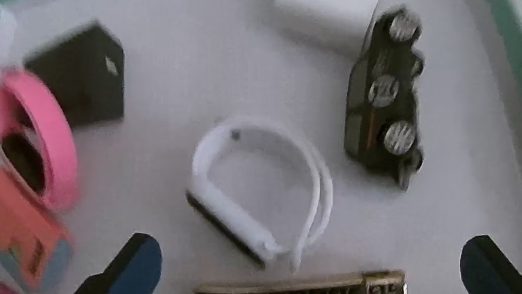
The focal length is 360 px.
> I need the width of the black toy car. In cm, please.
2.6
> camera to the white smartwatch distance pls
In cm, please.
14.3
